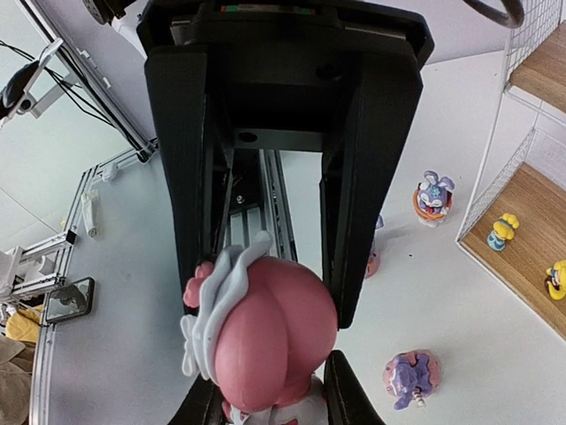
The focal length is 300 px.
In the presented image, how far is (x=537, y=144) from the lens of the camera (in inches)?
14.89

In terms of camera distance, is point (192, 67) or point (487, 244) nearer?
point (192, 67)

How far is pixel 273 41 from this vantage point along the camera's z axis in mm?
74

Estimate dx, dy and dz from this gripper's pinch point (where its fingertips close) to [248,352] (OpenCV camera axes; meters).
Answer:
(-0.005, -0.023, -0.035)

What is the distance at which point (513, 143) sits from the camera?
15.66 inches

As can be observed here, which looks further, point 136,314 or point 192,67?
point 136,314

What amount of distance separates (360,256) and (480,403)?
32.8 centimetres

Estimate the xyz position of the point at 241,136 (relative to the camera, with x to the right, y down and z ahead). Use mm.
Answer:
(-15, -33, 127)

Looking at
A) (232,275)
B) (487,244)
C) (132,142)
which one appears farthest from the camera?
(132,142)

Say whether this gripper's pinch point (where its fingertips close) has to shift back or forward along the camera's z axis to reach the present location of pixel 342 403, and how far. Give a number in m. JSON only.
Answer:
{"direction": "back", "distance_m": 0.029}

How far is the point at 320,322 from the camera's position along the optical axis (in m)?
0.07

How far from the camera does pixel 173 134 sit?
7.5 centimetres

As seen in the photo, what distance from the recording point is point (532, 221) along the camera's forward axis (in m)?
0.31

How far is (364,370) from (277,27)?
350 millimetres

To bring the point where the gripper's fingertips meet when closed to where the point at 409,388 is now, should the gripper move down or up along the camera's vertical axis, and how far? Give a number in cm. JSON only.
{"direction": "down", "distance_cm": 11.9}

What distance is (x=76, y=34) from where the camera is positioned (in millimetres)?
453

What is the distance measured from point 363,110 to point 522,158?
1.515 ft

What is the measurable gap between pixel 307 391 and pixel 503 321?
13.44 inches

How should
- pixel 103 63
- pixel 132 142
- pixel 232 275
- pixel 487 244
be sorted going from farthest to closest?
pixel 132 142
pixel 103 63
pixel 487 244
pixel 232 275

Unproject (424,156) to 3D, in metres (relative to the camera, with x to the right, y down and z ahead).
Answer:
(0.239, -0.092, 0.449)

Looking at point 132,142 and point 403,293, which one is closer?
point 403,293

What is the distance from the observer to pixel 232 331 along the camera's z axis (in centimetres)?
6.1

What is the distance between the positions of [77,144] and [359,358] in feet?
4.24

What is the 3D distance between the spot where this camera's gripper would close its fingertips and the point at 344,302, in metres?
0.04

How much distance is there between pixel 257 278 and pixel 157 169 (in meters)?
0.66

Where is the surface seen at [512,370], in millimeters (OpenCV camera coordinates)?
(271, 181, 243)

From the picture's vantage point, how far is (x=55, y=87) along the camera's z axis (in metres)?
0.52
